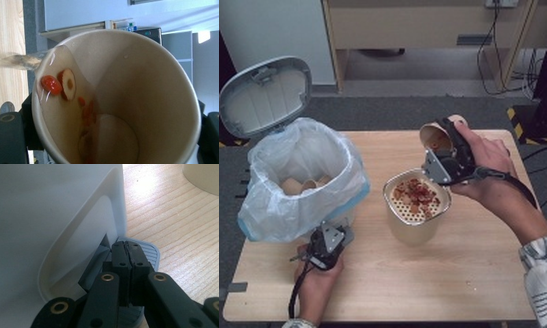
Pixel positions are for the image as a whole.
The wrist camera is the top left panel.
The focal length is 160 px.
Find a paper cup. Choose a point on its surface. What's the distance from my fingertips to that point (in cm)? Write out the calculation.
Where the fingertips would meet: pixel (104, 88), depth ~ 11.2 cm
Paper cup: pixel (141, 90), depth ~ 11.4 cm
Ahead = object depth - fingertip depth = 11.4 - 11.2 = 0.2 cm
Right of the fingertips ~ 2.7 cm
Down from the fingertips ~ 0.2 cm
Total distance = sqrt(ahead**2 + right**2 + down**2) = sqrt(0.2**2 + 2.7**2 + 0.2**2) = 2.7 cm
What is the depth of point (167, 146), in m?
0.08
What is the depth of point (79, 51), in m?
0.10
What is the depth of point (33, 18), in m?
1.52
